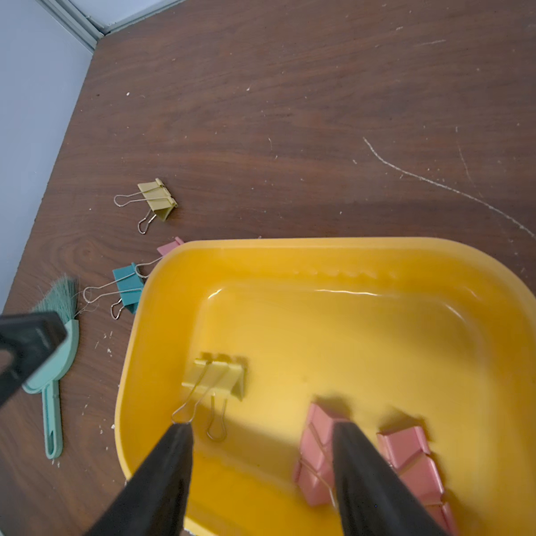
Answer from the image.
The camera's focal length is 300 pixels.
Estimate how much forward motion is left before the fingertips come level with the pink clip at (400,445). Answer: approximately 5.5 centimeters
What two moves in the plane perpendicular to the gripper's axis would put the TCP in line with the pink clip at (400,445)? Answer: 9.1 centimeters to the right / 7.9 centimeters down
